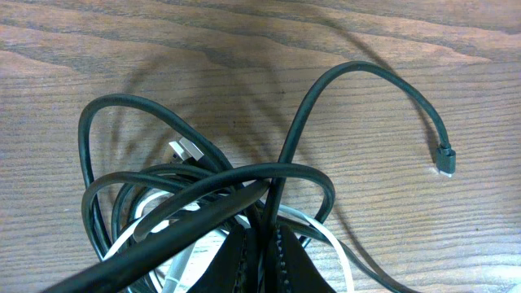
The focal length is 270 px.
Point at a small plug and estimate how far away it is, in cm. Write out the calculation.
Location: (445, 155)
Edge pixels: (446, 148), (446, 175)
Span in the image = 175 - 148 = 27 px
Real span ≈ 2.1 cm
Depth = focal length * real span / span in the image = 270 * 2.1 / 27 = 21.0 cm
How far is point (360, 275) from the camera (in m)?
0.196
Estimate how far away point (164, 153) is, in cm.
16.9
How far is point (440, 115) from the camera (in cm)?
19.6
